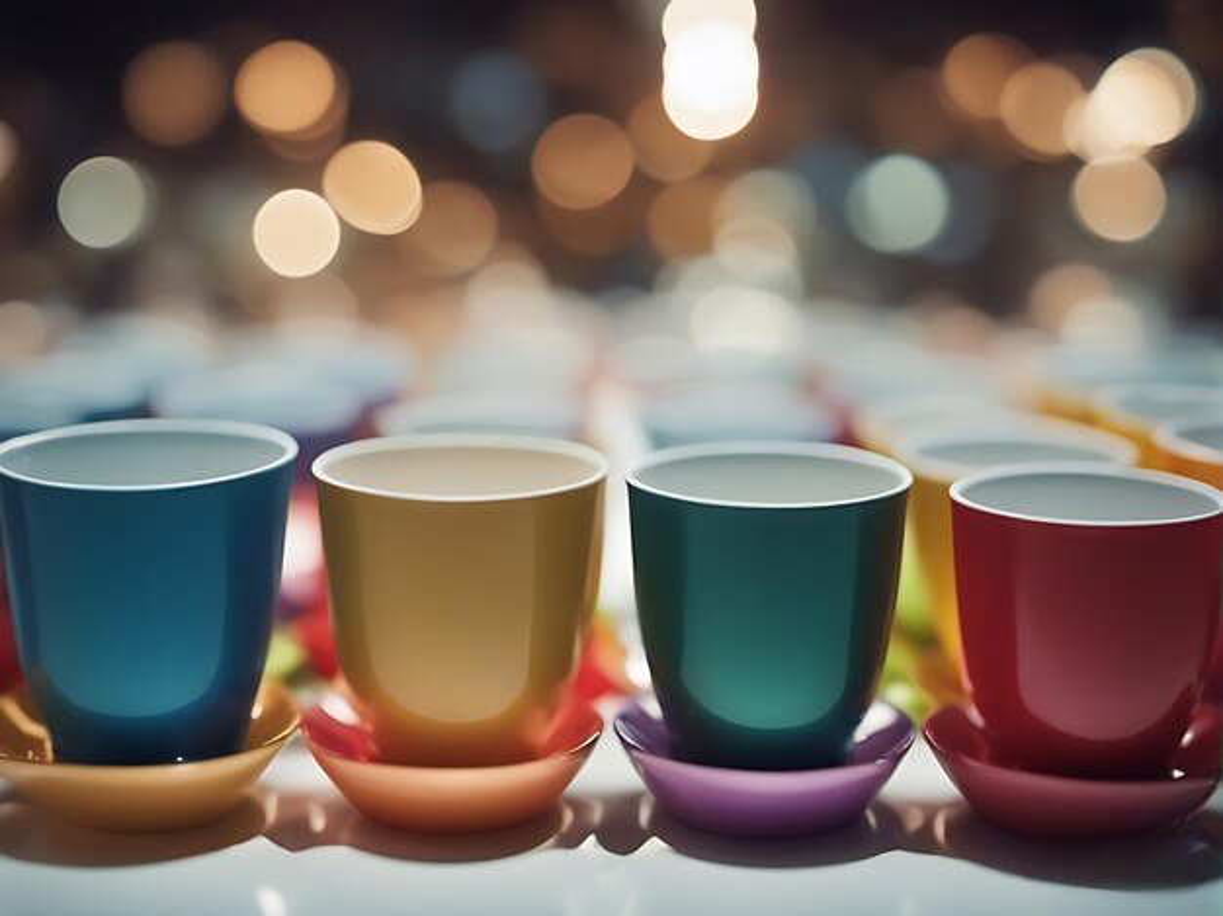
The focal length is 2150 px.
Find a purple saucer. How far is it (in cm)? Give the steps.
Position in the image: (764, 788)
Edge pixels: (643, 780), (893, 772)
Size in the image = √((893 - 643)² + (780 - 772)²) = 250 px
Actual size ≈ 7.1 cm
Distance from the camera = focal length × actual size / size in the image = 2150 × 7.1 / 250 = 61.1 cm
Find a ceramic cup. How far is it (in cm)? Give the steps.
Position in the image: (460, 588)
Edge pixels: (456, 764), (463, 436)
Size in the image = √((463 - 456)² + (764 - 436)²) = 328 px
Actual size ≈ 9.4 cm
Distance from the camera = focal length × actual size / size in the image = 2150 × 9.4 / 328 = 61.6 cm
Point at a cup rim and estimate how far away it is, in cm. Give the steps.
Position in the image: (463, 442)
Edge pixels: (311, 465), (608, 461)
Size in the image = √((608 - 311)² + (465 - 461)²) = 297 px
Actual size ≈ 9.2 cm
Distance from the camera = focal length × actual size / size in the image = 2150 × 9.2 / 297 = 66.6 cm
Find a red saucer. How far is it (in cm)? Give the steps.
Position in the image: (1069, 793)
Edge pixels: (944, 770), (1214, 790)
Size in the image = √((1214 - 944)² + (790 - 770)²) = 271 px
Actual size ≈ 7.6 cm
Distance from the camera = focal length × actual size / size in the image = 2150 × 7.6 / 271 = 60.3 cm
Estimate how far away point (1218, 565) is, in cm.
60.3
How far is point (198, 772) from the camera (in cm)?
60.5
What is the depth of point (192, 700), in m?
0.62
